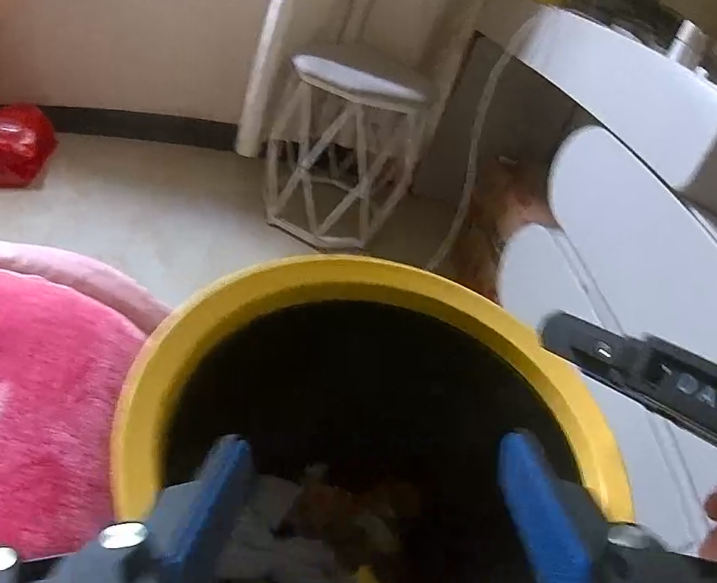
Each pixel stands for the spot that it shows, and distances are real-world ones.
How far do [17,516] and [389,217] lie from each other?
126.4cm

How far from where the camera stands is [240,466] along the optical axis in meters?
0.10

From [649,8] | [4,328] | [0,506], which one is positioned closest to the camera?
[0,506]

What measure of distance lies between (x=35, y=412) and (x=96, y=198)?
1.09 m

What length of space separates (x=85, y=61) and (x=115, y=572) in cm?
152.4

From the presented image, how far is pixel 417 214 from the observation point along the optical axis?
142.1 centimetres

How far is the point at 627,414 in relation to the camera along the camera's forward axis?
18.37 inches

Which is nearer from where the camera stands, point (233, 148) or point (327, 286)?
point (327, 286)

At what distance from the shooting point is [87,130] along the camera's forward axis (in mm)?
1280

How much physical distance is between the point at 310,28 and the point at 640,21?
2.734 ft

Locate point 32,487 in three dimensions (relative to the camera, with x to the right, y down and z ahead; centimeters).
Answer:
(-15.1, 8.5, 16.1)

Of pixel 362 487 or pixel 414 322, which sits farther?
pixel 362 487

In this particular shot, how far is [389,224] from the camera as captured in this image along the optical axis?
4.349 feet

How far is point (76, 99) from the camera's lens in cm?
119.8

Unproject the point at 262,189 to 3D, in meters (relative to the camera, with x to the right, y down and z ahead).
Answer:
(-0.272, -0.291, 1.293)

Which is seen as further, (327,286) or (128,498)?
(327,286)

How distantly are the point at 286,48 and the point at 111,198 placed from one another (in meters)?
0.59

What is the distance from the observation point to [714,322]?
375 mm

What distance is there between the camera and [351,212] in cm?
125.8

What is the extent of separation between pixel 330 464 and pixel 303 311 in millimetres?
174

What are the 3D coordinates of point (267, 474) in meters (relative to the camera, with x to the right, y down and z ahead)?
(-0.079, 0.157, 0.375)

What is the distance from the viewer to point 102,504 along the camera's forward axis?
0.589 ft

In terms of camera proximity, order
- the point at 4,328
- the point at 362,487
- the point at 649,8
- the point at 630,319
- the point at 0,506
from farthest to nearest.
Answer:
the point at 649,8 → the point at 630,319 → the point at 362,487 → the point at 4,328 → the point at 0,506
